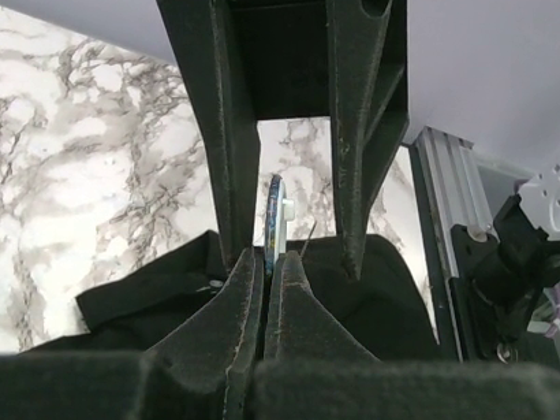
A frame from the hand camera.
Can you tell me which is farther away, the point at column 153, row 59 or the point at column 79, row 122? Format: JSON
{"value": "point at column 153, row 59"}
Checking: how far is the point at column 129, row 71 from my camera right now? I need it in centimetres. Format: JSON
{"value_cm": 69}
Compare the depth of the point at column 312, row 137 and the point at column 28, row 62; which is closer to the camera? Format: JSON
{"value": "point at column 28, row 62"}
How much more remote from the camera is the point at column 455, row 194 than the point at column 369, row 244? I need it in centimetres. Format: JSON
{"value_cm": 17}
